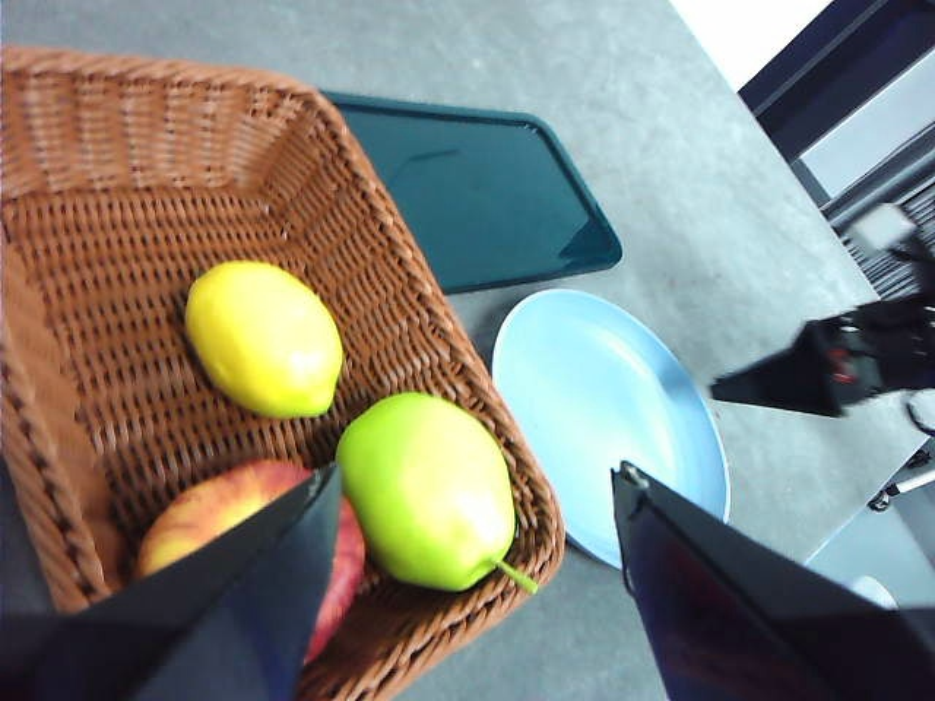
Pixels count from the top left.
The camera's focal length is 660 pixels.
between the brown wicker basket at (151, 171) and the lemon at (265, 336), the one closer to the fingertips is the lemon.
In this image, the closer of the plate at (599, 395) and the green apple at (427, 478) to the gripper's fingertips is the green apple.
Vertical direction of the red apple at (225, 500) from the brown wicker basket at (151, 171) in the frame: down
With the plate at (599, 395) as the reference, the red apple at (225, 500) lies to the left in the picture.
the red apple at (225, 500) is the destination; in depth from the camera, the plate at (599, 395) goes closer
